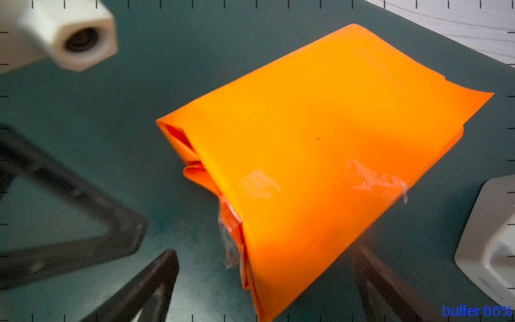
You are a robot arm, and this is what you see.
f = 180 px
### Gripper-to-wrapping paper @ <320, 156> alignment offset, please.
0.044 metres to the right, 0.028 metres up.

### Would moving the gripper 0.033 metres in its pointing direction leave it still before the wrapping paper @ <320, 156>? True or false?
True.

